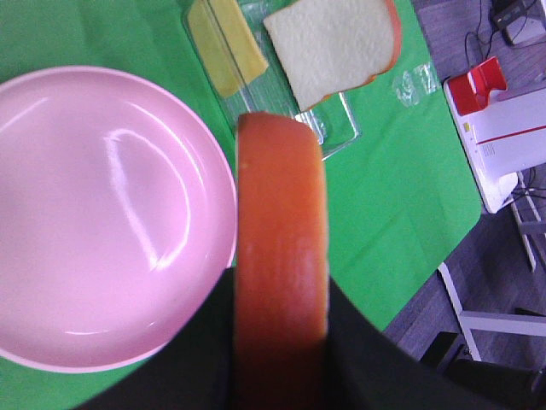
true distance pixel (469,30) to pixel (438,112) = 195.9 cm
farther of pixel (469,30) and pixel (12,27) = pixel (469,30)
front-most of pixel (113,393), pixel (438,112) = pixel (113,393)
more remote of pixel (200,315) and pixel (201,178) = pixel (201,178)
